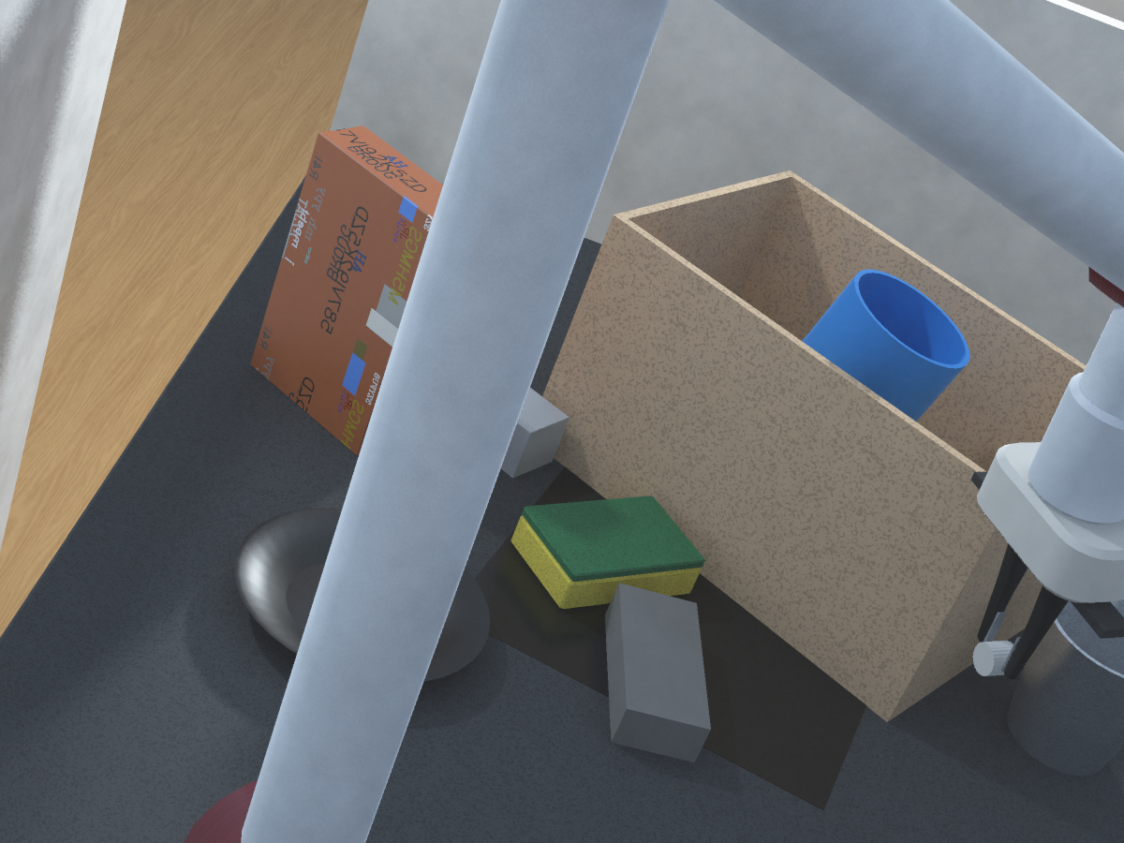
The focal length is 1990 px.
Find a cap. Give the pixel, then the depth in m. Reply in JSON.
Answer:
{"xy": [991, 657], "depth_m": 1.035}

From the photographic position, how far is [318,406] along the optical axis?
1226 millimetres

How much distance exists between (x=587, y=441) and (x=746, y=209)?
19.8 cm

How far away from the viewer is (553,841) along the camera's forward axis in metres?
0.995

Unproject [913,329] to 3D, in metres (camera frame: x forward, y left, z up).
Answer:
(1.236, -0.219, 0.057)

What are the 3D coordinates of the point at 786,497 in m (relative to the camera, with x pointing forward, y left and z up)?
(1.178, -0.133, -0.045)

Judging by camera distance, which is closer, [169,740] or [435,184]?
[169,740]

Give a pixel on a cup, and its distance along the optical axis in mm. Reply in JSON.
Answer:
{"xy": [1072, 697], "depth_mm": 1153}

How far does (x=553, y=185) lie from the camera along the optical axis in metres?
0.573

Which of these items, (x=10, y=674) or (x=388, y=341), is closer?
(x=10, y=674)

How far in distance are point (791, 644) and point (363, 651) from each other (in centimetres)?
57.2

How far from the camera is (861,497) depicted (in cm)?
114.4

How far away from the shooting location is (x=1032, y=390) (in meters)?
1.275

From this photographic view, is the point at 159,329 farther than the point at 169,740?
Yes

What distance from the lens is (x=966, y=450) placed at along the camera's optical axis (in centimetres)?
131.6

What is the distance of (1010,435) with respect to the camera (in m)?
1.293

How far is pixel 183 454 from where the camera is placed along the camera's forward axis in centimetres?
115.8

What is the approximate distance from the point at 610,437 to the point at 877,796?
0.935 feet

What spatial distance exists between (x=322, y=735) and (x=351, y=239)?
53.1 cm
